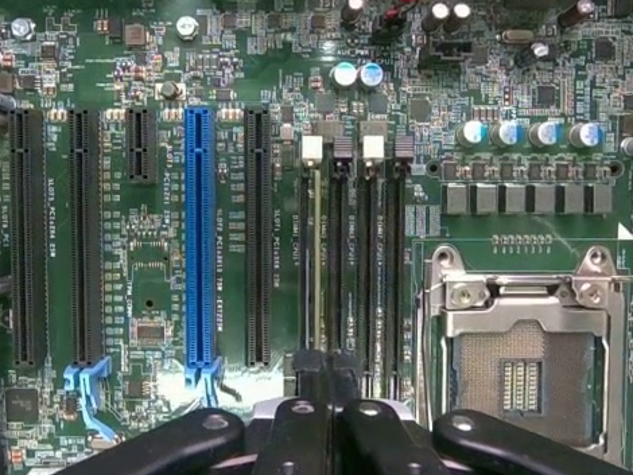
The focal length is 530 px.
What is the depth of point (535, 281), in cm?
18.8
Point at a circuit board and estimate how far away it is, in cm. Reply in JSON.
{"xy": [108, 63], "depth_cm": 18.8}
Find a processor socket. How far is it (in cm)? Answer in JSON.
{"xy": [527, 346], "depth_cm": 18.9}
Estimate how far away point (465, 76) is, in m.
0.189
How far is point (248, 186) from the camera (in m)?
0.187
